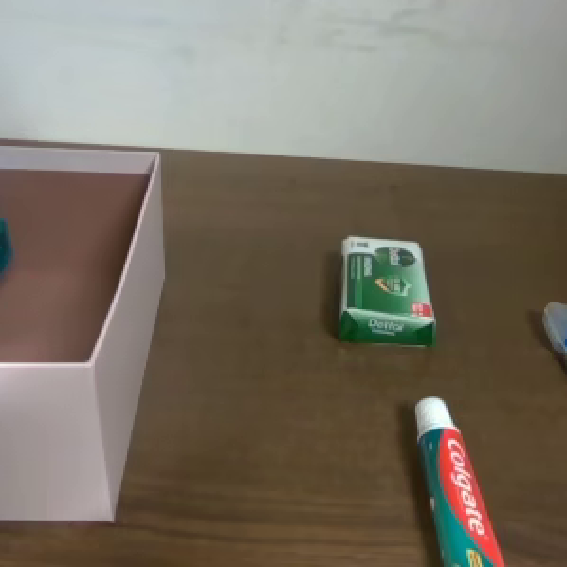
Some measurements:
| the green carton aperture needed | 0.053m |
| the green carton located at (384, 294) distance from the toothpaste tube located at (459, 512) | 0.145m |
| more remote of the toothpaste tube and the green carton | the green carton |
